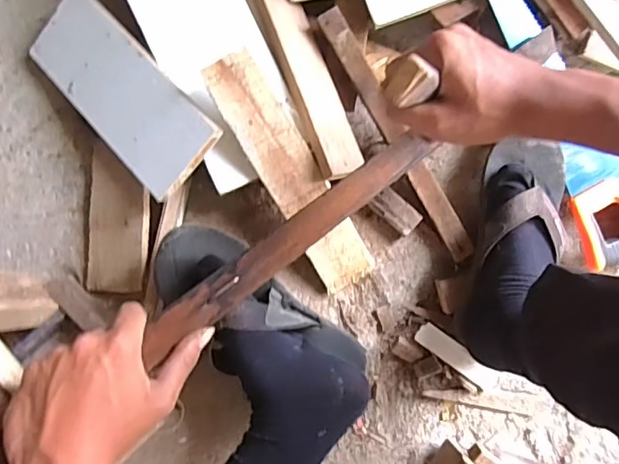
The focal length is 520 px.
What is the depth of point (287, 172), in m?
0.586
